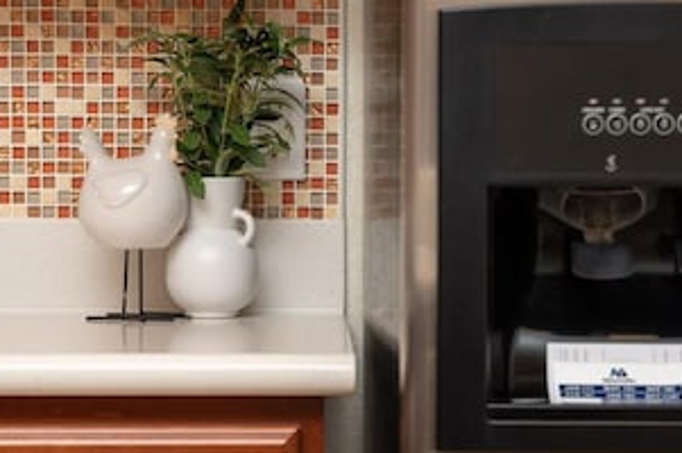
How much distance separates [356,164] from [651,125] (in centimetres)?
67

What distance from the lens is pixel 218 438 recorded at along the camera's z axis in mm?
1424

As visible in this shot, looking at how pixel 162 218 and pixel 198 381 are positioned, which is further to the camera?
pixel 162 218

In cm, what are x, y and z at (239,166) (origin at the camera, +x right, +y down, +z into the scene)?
(-12, -7, 187)

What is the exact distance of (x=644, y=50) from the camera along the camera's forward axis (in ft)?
4.45

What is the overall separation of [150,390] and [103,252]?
569mm

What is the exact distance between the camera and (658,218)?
1.48 m

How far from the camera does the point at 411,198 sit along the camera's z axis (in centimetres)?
137

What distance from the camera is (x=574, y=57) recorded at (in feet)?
4.45

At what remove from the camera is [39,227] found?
1.94 metres

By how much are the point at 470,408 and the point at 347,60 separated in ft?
2.35

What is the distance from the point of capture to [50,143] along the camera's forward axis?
1944 millimetres

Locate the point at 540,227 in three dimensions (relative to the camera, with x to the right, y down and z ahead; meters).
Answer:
(0.19, 0.00, 1.47)

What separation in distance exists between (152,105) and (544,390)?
0.77 m

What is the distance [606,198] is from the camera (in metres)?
1.44

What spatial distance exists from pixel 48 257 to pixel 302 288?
326 millimetres

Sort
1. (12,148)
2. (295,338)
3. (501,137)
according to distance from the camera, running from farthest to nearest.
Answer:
(12,148) > (295,338) > (501,137)

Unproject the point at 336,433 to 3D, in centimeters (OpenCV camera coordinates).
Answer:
(-1, 27, 200)

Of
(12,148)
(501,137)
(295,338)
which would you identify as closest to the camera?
(501,137)

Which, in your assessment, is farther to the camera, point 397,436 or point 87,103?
point 87,103

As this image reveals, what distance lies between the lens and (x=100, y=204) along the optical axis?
5.81 feet

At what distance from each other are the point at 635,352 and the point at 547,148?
20 centimetres
